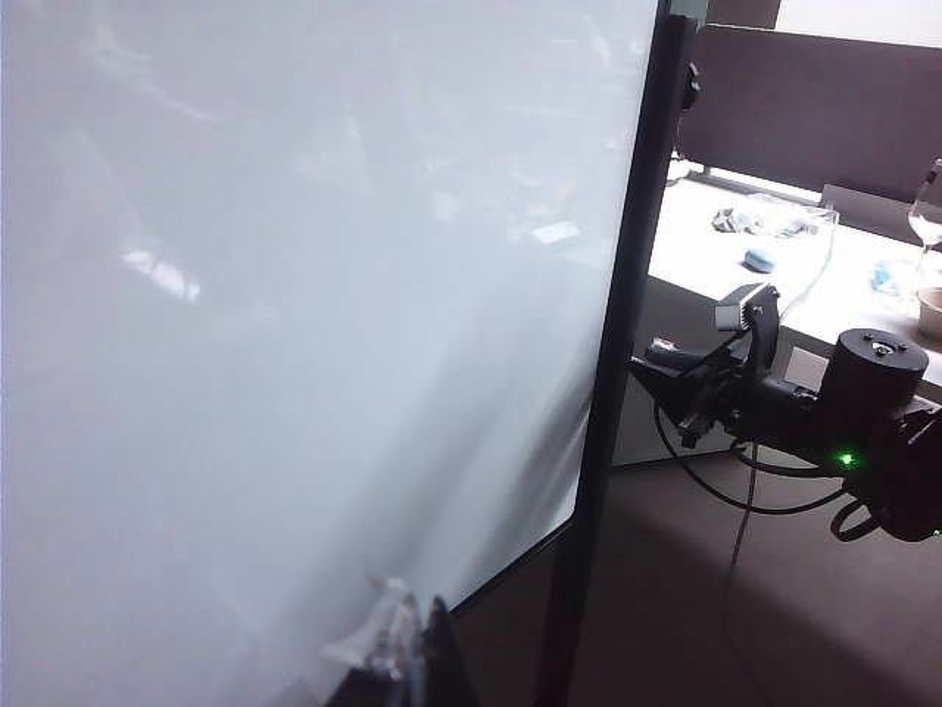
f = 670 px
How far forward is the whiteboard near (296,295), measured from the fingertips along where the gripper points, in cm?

That'd be 25.0 cm.

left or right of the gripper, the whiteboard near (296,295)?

The answer is left.

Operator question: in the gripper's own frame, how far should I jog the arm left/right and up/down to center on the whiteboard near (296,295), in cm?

Move the gripper 8.9 cm to the left and 6.0 cm down.

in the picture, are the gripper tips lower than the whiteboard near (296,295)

Yes.

